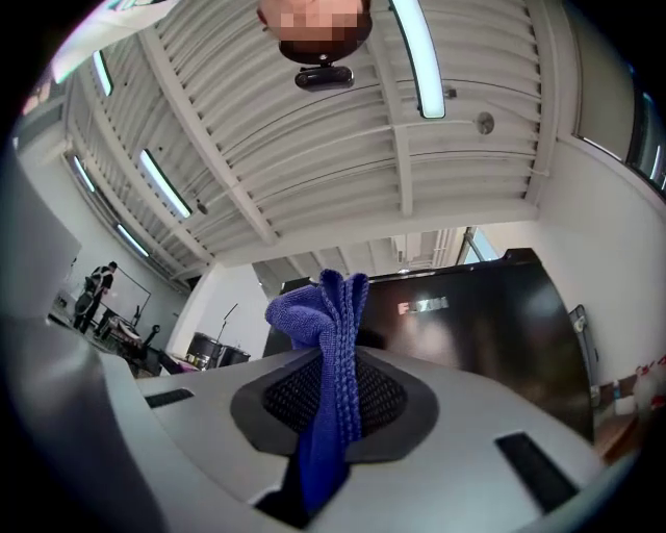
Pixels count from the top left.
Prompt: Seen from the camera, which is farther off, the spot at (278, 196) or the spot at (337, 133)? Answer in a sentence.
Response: My answer is the spot at (278, 196).

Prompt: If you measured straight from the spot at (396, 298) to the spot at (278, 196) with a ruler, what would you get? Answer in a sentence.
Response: It's about 2.1 m.

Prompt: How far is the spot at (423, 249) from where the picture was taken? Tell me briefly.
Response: Approximately 5.0 m.

